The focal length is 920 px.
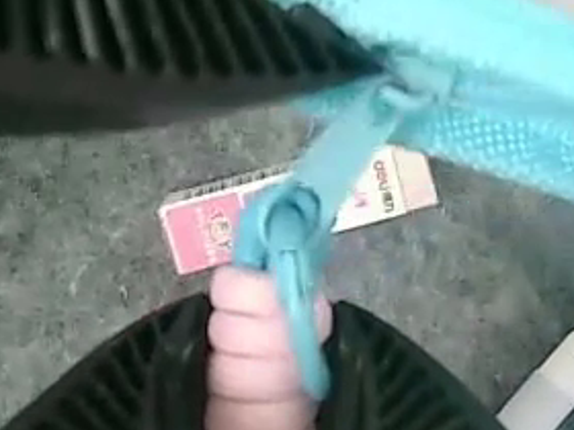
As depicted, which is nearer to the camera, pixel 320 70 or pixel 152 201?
pixel 320 70

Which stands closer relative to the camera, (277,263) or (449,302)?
(277,263)

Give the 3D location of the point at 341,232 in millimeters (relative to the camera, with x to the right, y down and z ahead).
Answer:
(13, 4, 216)

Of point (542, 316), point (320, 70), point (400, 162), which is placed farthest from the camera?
point (542, 316)

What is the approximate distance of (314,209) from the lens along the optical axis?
0.378ft

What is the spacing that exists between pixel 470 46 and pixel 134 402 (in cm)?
5.7

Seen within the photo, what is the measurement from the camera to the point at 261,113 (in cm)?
21.2

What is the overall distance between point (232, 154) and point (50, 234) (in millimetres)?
45

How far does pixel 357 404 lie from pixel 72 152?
0.12 m

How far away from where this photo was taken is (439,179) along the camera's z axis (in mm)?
216

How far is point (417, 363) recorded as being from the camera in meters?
0.12

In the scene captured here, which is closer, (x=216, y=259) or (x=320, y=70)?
(x=320, y=70)

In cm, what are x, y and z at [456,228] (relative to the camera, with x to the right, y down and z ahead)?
(4.0, 0.3, 21.7)

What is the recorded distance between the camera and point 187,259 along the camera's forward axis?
0.20m

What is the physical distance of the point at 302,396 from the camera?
122 mm

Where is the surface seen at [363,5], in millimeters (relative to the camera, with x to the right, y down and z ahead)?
(9, -24, 103)

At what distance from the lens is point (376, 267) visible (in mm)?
218

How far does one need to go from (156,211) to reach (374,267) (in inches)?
2.06

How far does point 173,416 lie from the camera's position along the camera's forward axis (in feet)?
0.38

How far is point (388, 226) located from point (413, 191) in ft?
0.06

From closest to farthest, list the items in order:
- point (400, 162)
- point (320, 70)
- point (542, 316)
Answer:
1. point (320, 70)
2. point (400, 162)
3. point (542, 316)

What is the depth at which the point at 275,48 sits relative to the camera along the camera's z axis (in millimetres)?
94
